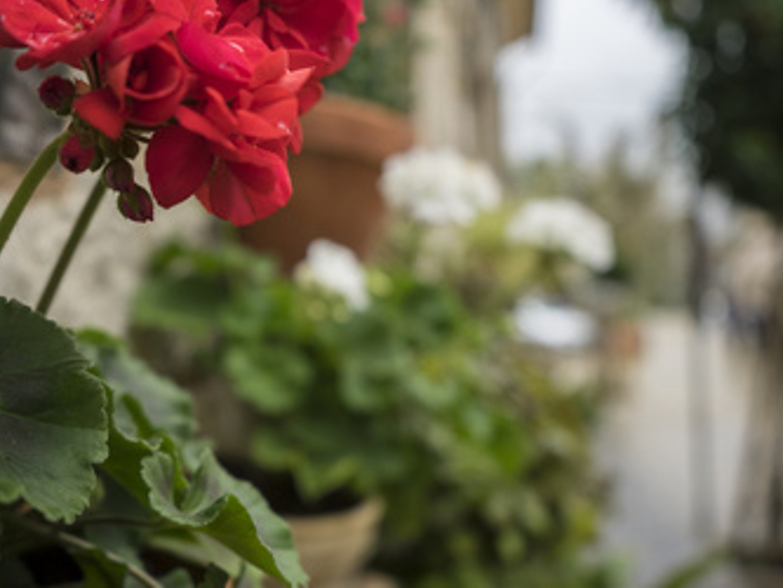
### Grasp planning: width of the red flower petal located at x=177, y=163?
1.6 centimetres

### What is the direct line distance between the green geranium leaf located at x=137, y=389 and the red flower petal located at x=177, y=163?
16.8 centimetres

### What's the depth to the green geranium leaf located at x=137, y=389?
52.6 centimetres

